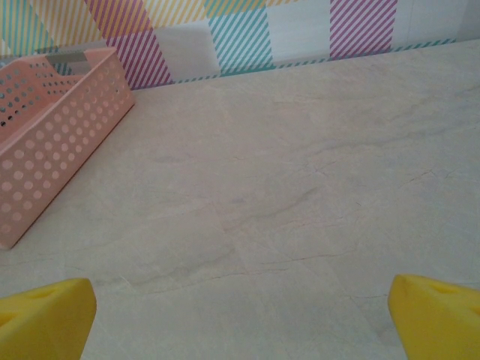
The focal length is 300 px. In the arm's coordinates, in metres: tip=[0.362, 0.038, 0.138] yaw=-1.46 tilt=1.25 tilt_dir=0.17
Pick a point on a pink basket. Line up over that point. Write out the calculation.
Pink basket: at (57, 116)
Spot straight below the gripper: below the image
Offset right in the image ≈ -0.215 m
Offset up in the image ≈ 0.241 m
Image right, in the arm's axes = (cos(yaw), sin(yaw)) = (cos(-1.46), sin(-1.46)) = (0.111, -0.994)
Image up, in the arm's axes = (-sin(yaw), cos(yaw)) = (0.994, 0.111)
Move = offset right × image right + offset up × image up = -0.215 × (0.111, -0.994) + 0.241 × (0.994, 0.111) = (0.216, 0.240) m
Goal = tip + move = (0.362, 0.038) + (0.216, 0.240) = (0.578, 0.278) m
Distance to move = √(0.216² + 0.240²) = 0.323 m
Lined up before the move (within 0.02 m)? 0.323 ≥ 0.02, so no
